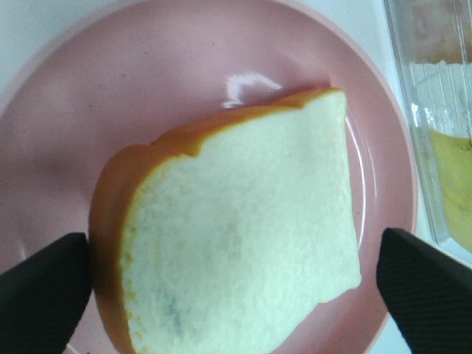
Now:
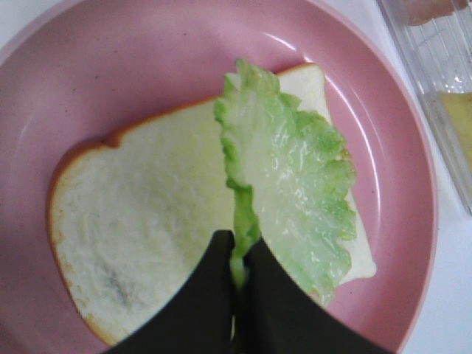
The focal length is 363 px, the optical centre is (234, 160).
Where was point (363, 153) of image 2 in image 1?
[357, 177]
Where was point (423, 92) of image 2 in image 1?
[417, 126]
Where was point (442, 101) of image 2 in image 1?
[432, 138]
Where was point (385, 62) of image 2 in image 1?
[393, 99]
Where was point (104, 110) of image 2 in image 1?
[125, 109]
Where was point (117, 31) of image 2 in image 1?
[152, 34]
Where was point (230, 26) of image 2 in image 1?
[257, 43]
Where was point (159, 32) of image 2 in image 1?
[190, 39]
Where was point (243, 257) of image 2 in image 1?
on the gripper
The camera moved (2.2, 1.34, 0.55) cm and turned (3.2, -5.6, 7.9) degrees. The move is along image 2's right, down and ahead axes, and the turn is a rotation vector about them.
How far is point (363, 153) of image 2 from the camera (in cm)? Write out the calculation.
In image 1: (357, 177)
Lens distortion: small
Without the rotation = (357, 177) rotated by (-3.2, 5.6, -7.9) degrees = (401, 178)
Parallax in x = 401 - 363 = 38 px
Pixels from centre = 401 - 234 = 167 px
Depth = (focal length * move right - pixels from centre * move ahead) / parallax = (363 * 2.2 - 167 * 0.55) / 38 = (798.6 - 91.85) / 38 = 706.75 / 38 = 18.6 cm
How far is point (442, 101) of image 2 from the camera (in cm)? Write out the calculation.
In image 1: (432, 138)
Lens distortion: small
Without the rotation = (432, 138) rotated by (-3.2, 5.6, -7.9) degrees = (476, 126)
Parallax in x = 476 - 442 = 34 px
Pixels from centre = 476 - 234 = 242 px
Depth = (focal length * move right - pixels from centre * move ahead) / parallax = (363 * 2.2 - 242 * 0.55) / 34 = (798.6 - 133.1) / 34 = 665.5 / 34 = 19.6 cm
